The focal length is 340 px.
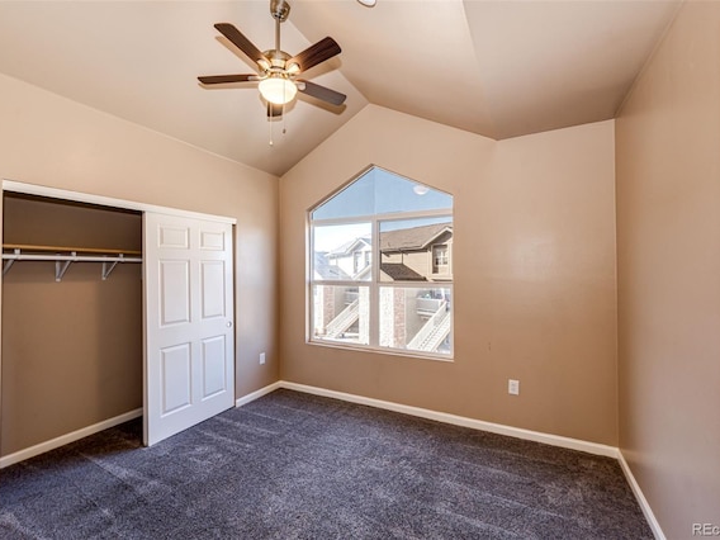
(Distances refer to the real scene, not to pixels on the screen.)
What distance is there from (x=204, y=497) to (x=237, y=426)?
3.31 feet

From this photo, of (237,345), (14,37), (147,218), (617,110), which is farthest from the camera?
(237,345)

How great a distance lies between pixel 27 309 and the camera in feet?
9.03

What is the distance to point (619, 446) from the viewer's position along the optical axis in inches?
100

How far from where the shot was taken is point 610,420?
2606 mm

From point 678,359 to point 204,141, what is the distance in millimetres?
3831

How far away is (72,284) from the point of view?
301 cm

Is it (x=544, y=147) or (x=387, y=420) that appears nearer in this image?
(x=544, y=147)

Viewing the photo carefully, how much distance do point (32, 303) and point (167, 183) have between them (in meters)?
1.42

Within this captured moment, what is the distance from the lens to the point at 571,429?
2.74 m

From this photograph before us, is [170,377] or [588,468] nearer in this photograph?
[588,468]

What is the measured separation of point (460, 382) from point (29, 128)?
3.82 m

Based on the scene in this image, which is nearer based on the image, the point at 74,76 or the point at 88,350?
the point at 74,76

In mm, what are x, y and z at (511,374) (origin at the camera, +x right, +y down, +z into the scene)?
(1347, 927, 2956)

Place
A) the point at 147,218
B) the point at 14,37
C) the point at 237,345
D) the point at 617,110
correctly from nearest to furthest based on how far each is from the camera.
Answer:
the point at 14,37 < the point at 617,110 < the point at 147,218 < the point at 237,345

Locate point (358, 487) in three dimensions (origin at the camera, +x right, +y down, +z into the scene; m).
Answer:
(-0.01, 1.49, 2.32)

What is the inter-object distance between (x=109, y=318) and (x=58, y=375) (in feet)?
1.90

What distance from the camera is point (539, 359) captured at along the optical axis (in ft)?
9.32

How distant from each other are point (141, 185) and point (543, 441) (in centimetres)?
403

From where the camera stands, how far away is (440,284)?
3.35m

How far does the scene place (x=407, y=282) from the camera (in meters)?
3.56

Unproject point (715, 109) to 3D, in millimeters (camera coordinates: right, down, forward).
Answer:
(1324, -597, 1219)

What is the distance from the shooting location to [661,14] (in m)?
1.51
